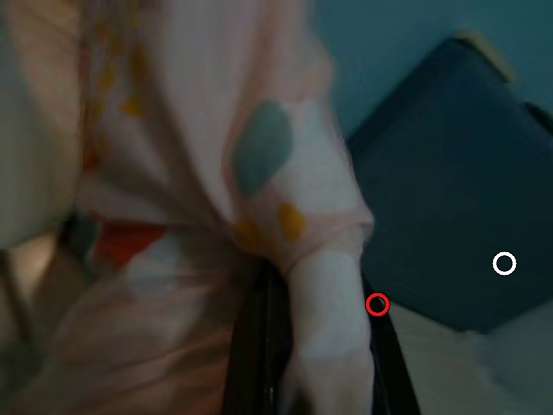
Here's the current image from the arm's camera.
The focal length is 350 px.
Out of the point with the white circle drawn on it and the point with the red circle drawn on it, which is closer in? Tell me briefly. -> Closer: the point with the red circle drawn on it
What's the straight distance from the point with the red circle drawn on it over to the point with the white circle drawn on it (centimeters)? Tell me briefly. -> 89.8 cm
